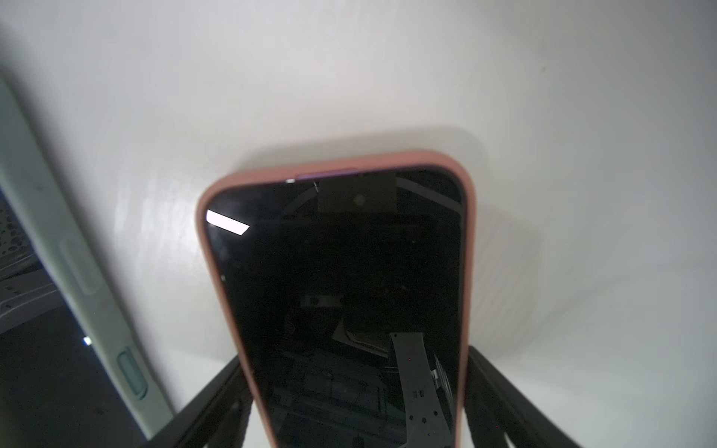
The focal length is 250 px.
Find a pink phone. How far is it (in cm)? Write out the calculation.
Location: (337, 246)
Edge pixels: (219, 299), (469, 299)
Size in pixels = 469 - 219 = 250 px
True size ≈ 7.7 cm
Distance from the camera = focal length · true size / size in pixels = 250 · 7.7 / 250 = 7.7 cm
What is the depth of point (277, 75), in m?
0.06
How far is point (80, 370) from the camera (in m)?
0.09
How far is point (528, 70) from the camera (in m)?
0.07
